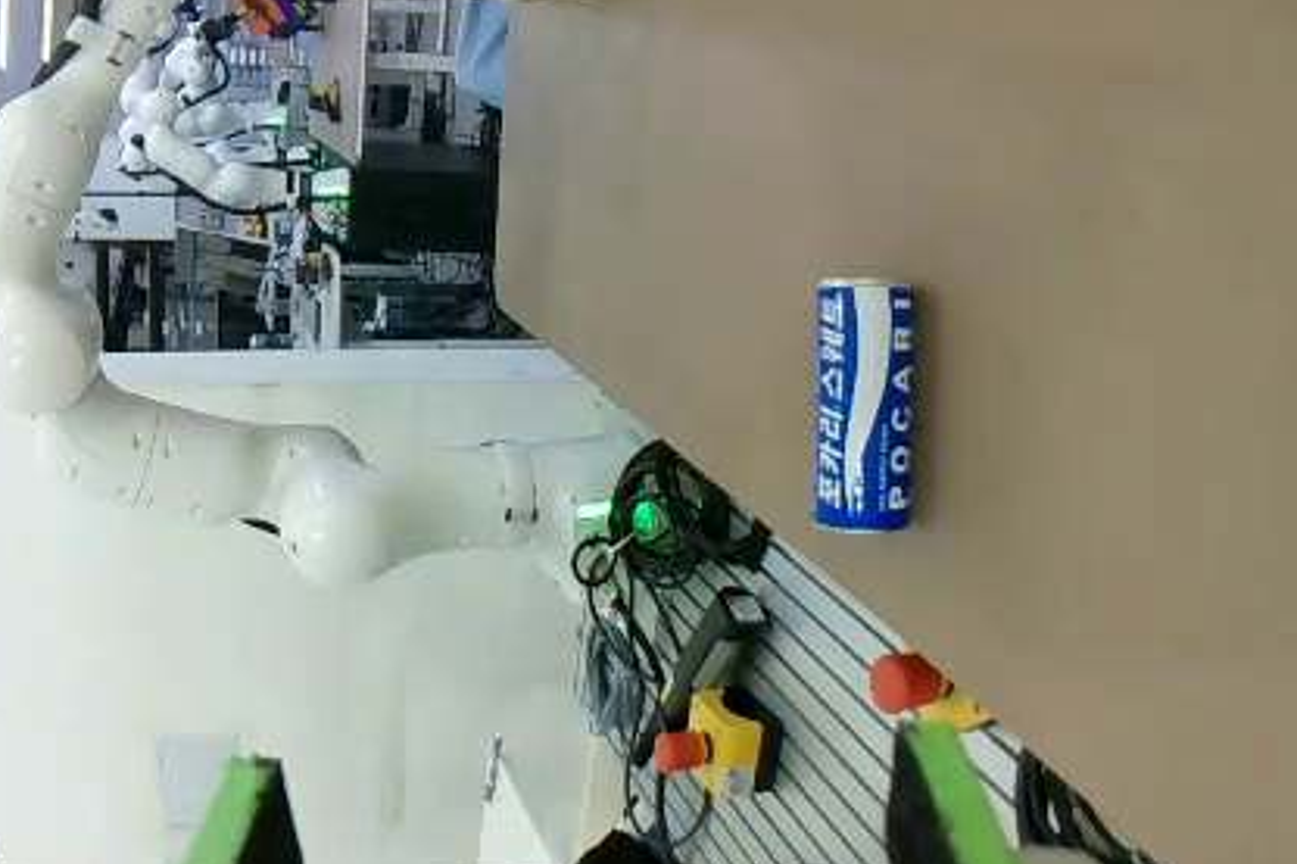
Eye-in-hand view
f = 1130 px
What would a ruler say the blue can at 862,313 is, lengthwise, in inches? 5.1in
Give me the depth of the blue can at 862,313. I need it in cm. 56.4cm
